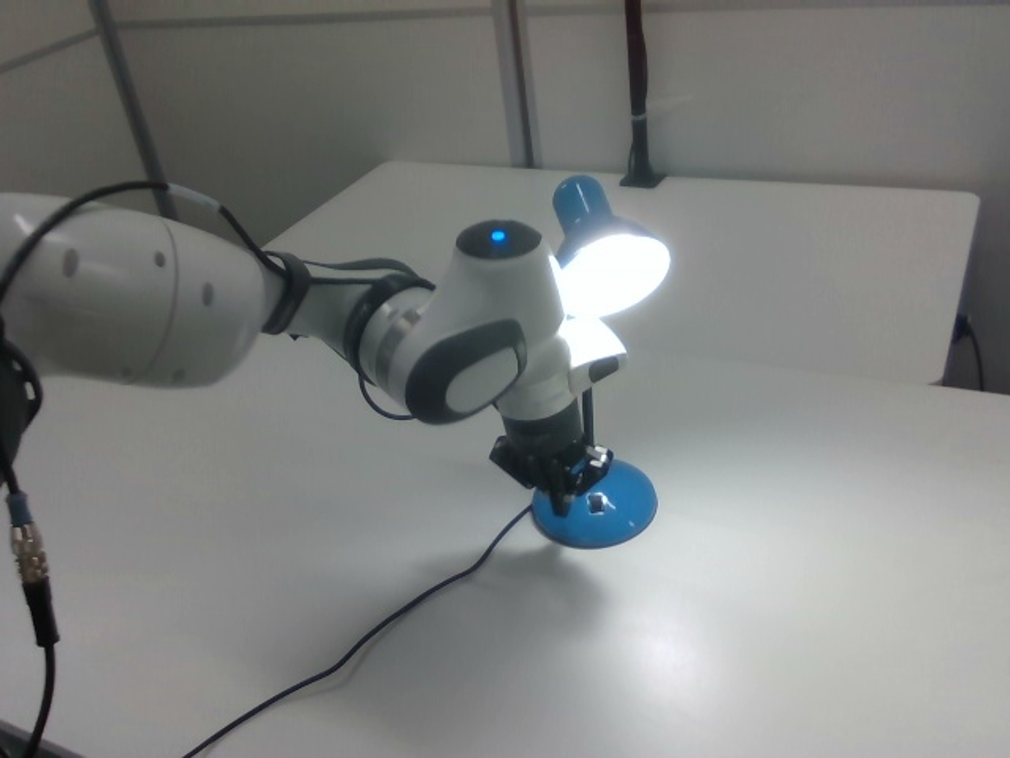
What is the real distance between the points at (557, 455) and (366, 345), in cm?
24.4
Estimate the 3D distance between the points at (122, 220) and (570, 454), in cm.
49.3
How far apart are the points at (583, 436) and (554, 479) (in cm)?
5.7
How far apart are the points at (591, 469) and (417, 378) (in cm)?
26.3
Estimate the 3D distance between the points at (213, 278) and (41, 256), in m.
0.100
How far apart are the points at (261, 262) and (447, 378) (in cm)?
16.5
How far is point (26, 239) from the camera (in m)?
0.524
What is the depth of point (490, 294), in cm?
75.9
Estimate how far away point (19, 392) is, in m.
0.509
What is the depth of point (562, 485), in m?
0.969
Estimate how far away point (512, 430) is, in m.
0.899
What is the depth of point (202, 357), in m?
0.599
